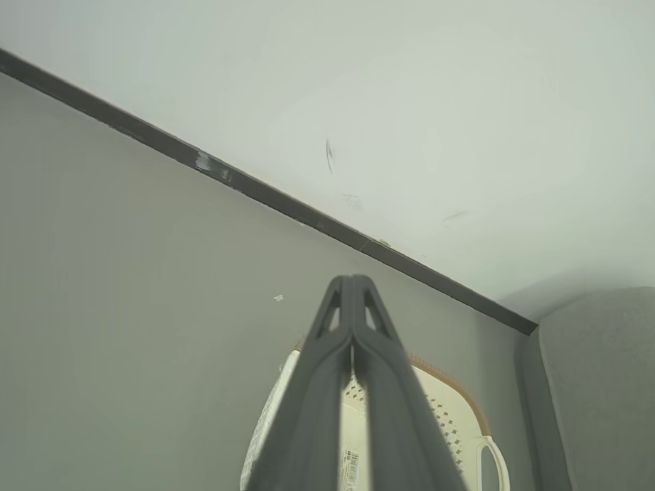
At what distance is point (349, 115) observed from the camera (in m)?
0.541

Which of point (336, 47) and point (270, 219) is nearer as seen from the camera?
point (336, 47)

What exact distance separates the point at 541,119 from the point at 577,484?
543 mm

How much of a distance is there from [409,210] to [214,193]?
357 mm

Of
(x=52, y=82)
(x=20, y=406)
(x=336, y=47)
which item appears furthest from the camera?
(x=52, y=82)

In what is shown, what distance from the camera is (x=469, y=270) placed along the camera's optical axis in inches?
28.76

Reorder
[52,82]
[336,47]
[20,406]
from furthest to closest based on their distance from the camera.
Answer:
[52,82] > [336,47] > [20,406]

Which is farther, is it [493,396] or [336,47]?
[493,396]

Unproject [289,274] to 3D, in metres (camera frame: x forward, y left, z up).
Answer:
(0.610, 0.064, -0.051)

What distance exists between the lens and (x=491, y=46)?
42.1 centimetres

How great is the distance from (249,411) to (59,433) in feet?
0.653

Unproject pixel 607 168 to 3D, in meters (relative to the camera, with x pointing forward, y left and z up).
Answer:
(0.494, -0.435, 0.119)

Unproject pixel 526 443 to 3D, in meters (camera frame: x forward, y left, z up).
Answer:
(0.625, -0.376, -0.378)

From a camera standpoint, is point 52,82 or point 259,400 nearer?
point 259,400

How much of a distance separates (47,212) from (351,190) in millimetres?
456

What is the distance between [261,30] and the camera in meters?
0.482

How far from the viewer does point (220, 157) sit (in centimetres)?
66.9

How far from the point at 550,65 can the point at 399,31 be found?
0.663 ft

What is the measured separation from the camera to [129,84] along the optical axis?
23.56 inches

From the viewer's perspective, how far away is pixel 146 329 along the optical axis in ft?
1.514

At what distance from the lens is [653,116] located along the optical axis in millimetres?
423

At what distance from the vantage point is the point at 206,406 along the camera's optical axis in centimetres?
44.3

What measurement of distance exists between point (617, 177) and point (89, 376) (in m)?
0.772
